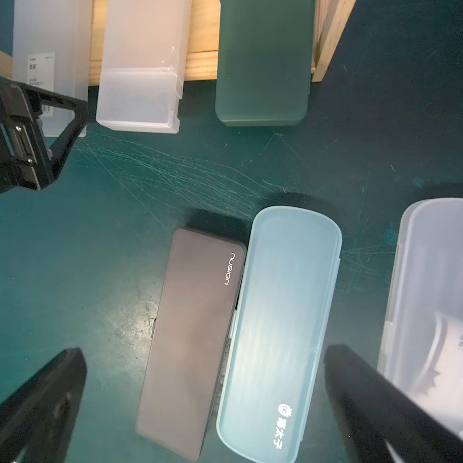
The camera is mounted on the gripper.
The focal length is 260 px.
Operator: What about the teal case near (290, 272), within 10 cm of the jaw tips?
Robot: No.
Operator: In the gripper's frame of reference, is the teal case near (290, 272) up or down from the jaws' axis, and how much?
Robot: Down: 5.0 cm.
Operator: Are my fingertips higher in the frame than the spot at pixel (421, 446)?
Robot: Yes.
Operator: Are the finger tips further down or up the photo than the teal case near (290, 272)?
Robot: Down.
